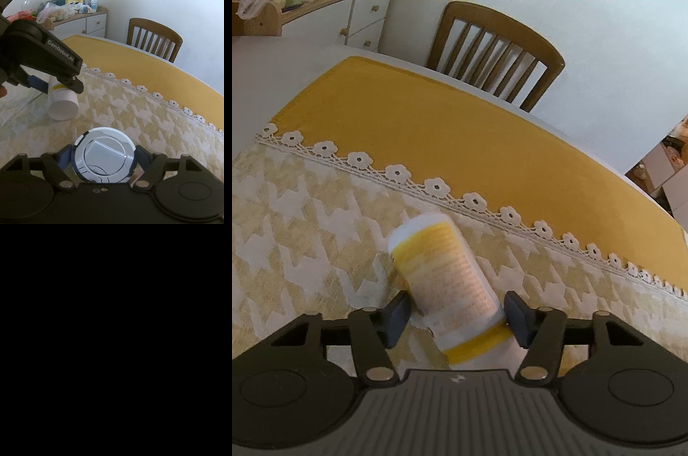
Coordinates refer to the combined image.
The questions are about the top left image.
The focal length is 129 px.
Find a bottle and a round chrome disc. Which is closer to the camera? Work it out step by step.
Bottle: at (63, 104), depth: about 16.1 cm
Round chrome disc: at (104, 154), depth: about 11.9 cm
Comparison: 11.9 < 16.1
Closer: round chrome disc
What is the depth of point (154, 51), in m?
0.830
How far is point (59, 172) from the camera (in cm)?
6.6
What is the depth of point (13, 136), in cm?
16.2
